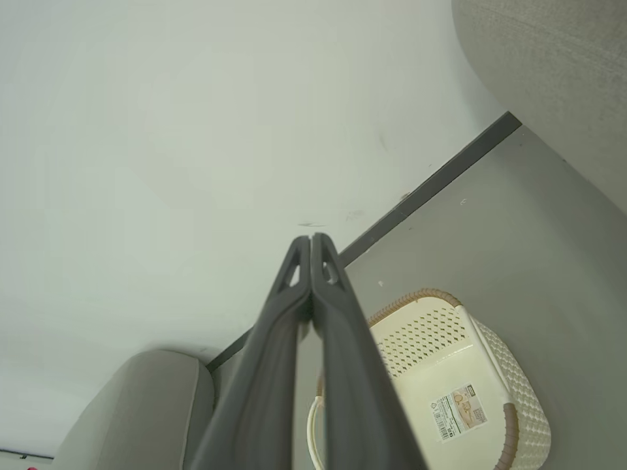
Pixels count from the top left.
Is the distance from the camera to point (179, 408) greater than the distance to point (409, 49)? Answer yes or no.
yes
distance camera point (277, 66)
approx. 0.493 m
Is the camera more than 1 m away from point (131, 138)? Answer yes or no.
no
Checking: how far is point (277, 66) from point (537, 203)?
approx. 0.449 m
